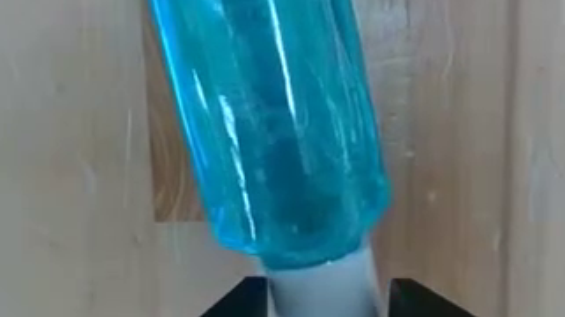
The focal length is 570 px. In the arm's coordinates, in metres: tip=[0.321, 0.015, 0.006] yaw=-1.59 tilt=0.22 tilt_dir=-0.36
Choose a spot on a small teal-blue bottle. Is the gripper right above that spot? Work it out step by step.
Small teal-blue bottle: at (261, 78)
Where the gripper would land: (331, 299)
Error right in the image ~ -0.014 m
Error up in the image ~ 0.041 m
Image right, in the arm's axes = (cos(yaw), sin(yaw)) = (cos(-1.59), sin(-1.59)) = (-0.019, -1.000)
Image up, in the arm's axes = (-sin(yaw), cos(yaw)) = (1.000, -0.019)
Move = error right * image right + error up * image up = -0.014 * (-0.019, -1.000) + 0.041 * (1.000, -0.019) = (0.041, 0.013) m
New position = tip + move = (0.321, 0.015) + (0.041, 0.013) = (0.362, 0.028) m
Length of the move = sqrt(0.041**2 + 0.013**2) = 0.043 m
Lined up (within 0.02 m)? 0.043 >= 0.02, so no
